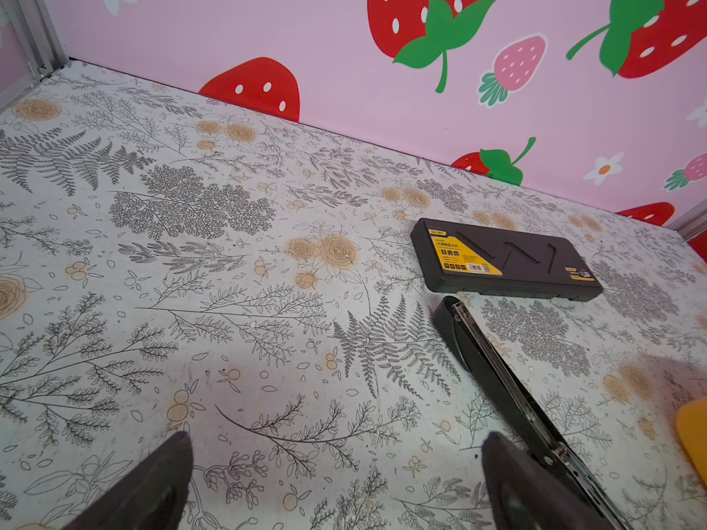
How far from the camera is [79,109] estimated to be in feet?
1.124

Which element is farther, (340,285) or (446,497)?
(340,285)

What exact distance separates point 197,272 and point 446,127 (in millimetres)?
458

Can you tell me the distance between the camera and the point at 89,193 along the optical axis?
279mm

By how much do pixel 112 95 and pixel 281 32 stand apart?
236 millimetres

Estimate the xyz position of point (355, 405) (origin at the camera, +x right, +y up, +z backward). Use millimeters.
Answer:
(1, -107, -236)

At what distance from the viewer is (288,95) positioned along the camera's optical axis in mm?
478

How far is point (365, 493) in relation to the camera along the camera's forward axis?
0.663ft

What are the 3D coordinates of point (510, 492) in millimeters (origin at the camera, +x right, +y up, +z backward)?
(42, -57, -80)

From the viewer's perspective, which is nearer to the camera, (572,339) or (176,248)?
(176,248)

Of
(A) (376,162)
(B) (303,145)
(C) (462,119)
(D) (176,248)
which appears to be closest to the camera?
(D) (176,248)

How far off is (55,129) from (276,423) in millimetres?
381

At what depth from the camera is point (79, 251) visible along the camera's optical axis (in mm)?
242

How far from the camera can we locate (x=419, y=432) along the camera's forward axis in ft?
0.784

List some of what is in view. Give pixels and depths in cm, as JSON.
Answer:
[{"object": "black stapler", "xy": [505, 385], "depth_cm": 25.9}]

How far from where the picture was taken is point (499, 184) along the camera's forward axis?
0.548 m

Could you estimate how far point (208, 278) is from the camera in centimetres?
26.4

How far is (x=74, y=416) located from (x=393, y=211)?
360 mm
